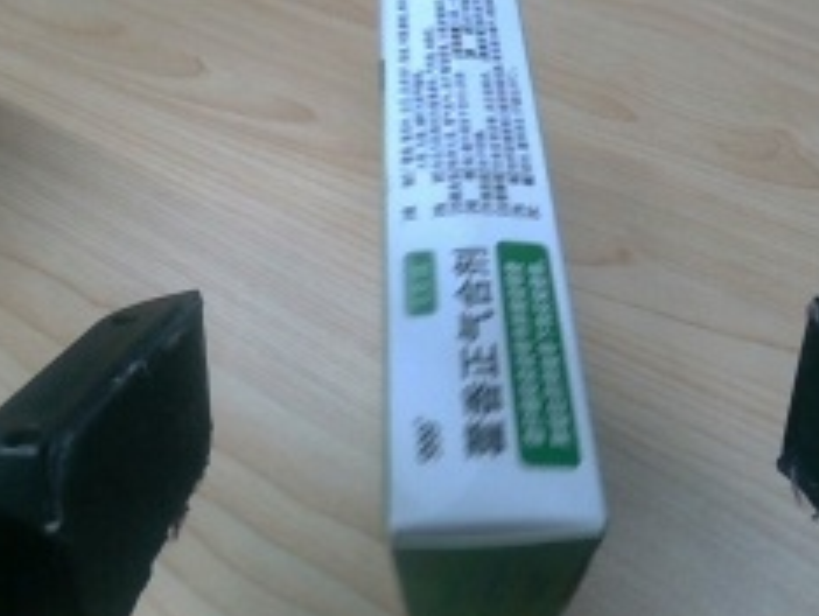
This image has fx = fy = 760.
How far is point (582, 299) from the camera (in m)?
0.223
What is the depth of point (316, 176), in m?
0.249
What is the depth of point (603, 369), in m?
0.210
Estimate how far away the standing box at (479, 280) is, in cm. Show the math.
Real span ≈ 2.7 cm
Edge pixels: (388, 282), (566, 280)
Span in the image = √((566 - 388)² + (282 - 280)²) = 178 px
Depth = focal length × real span / span in the image = 760 × 2.7 / 178 = 11.5 cm
